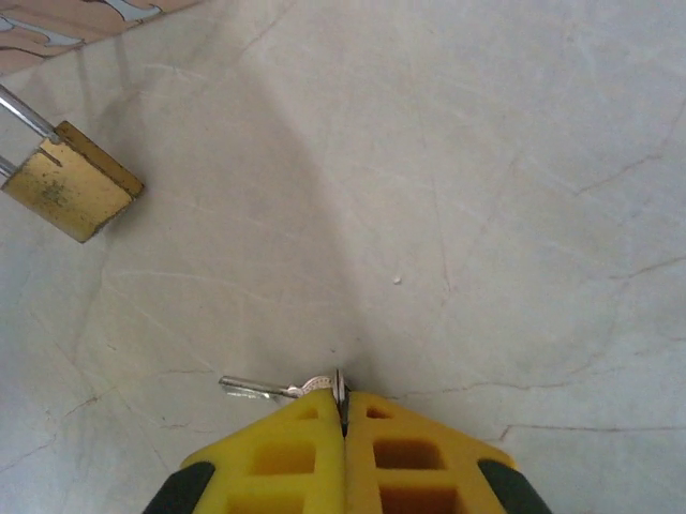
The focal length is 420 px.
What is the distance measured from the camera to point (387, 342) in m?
0.091

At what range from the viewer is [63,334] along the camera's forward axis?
0.508ft

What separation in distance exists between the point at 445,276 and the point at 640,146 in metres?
0.039

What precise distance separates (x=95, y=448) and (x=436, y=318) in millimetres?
138

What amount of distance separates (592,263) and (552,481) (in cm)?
4.1

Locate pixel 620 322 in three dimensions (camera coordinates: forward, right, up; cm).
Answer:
(7.0, 4.7, -1.1)

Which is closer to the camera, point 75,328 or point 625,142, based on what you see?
point 625,142

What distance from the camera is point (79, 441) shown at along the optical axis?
15.6 centimetres

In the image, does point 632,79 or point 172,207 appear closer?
point 632,79

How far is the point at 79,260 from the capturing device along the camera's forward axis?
0.146 meters

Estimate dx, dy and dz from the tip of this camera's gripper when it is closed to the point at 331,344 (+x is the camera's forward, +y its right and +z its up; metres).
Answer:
(0.006, -0.003, 0.015)

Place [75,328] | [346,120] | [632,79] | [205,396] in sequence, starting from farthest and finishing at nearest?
[75,328] > [205,396] > [346,120] > [632,79]

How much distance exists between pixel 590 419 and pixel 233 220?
0.293 feet

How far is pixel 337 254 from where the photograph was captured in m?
0.096

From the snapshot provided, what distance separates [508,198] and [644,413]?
4.3cm

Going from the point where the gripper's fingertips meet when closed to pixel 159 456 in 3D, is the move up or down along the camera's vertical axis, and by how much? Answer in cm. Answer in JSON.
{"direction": "down", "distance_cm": 2.8}

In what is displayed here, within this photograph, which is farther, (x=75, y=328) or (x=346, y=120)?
(x=75, y=328)

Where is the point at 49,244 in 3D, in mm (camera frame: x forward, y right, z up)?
(155, -107, 5)

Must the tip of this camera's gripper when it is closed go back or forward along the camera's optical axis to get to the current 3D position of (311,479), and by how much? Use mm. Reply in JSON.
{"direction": "back", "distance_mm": 33}

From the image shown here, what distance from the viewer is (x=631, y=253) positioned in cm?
6.9

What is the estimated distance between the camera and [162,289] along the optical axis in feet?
0.413

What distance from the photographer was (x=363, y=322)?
0.308 feet

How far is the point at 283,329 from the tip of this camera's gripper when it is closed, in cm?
2.6

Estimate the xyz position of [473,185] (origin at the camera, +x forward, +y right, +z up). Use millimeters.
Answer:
(80, 26, 14)

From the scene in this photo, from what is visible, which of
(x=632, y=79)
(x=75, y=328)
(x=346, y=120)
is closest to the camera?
(x=632, y=79)

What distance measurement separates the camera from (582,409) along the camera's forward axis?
7.4cm

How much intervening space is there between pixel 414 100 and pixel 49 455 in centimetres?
19.1
